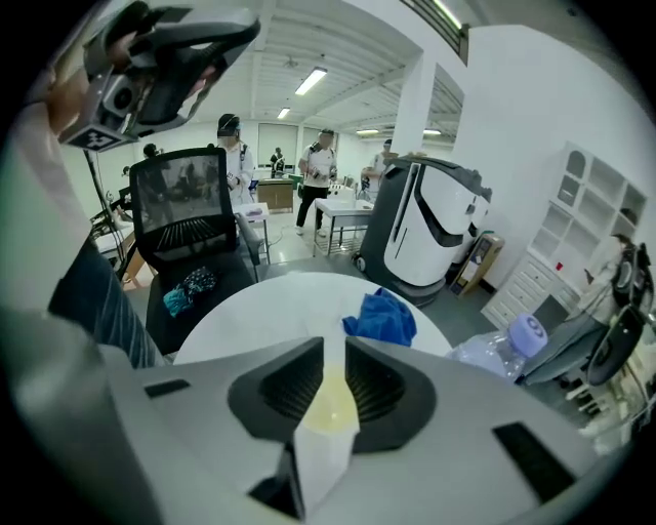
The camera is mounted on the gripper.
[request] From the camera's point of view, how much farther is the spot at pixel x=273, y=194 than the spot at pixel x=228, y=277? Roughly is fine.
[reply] 233 cm
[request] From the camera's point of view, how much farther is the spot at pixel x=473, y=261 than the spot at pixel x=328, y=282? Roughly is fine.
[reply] 75 cm
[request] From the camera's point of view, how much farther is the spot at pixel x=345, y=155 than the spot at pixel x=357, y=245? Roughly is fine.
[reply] 276 cm
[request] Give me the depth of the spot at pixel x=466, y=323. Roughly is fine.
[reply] 103 cm
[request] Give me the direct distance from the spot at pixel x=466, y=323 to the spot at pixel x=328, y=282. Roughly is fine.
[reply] 142 cm
